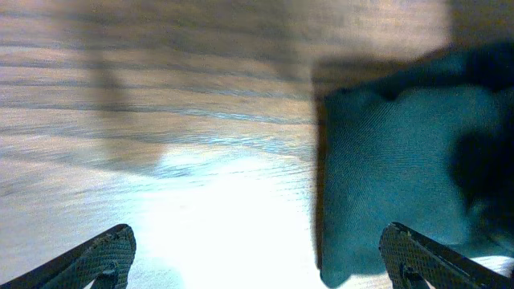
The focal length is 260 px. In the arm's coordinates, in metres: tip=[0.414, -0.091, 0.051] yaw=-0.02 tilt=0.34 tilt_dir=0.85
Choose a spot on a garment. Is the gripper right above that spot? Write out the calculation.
Garment: at (418, 160)
Where the gripper would land: (234, 180)
Gap right in the picture ≈ 0.103 m
Gap up in the picture ≈ 0.014 m
Picture right, in the arm's axes = (cos(yaw), sin(yaw)) = (cos(-0.02), sin(-0.02)) = (1.000, -0.020)
Picture up, in the arm's axes = (-sin(yaw), cos(yaw)) = (0.020, 1.000)
Move = gap right * picture right + gap up * picture up = 0.103 * (1.000, -0.020) + 0.014 * (0.020, 1.000) = (0.103, 0.012) m
New position = tip + move = (0.414, -0.091) + (0.103, 0.012) = (0.517, -0.079) m
Distance to move = sqrt(0.103^2 + 0.012^2) = 0.104 m
Lined up (within 0.02 m)? 0.104 >= 0.02, so no
